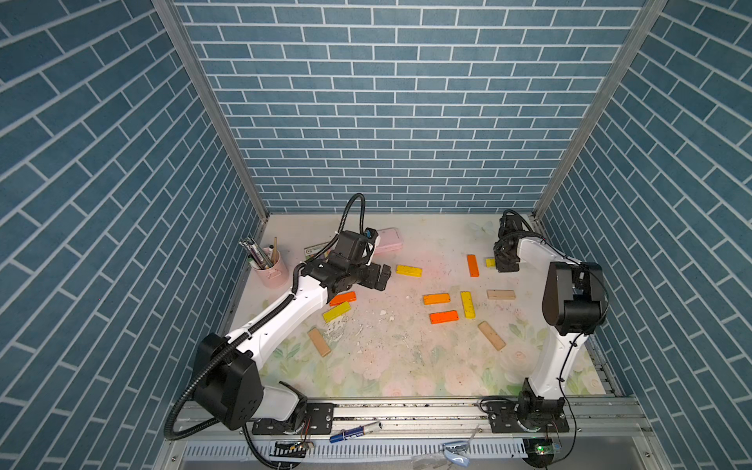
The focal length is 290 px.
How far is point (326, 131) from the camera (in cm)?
98.1
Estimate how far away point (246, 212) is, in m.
1.139
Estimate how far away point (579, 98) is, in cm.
90.4
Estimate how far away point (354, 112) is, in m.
0.934
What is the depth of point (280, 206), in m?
1.251
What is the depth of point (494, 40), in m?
0.778
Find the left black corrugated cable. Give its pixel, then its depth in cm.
(251, 445), 70.7 cm
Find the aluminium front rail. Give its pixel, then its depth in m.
(375, 430), 0.724 m
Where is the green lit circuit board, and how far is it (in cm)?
(540, 451), 71.2 cm
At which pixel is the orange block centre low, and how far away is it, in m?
(446, 316), 0.938 m
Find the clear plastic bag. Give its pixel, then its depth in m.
(458, 452), 0.699 m
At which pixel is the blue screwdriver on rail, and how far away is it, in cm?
(351, 433), 71.5 cm
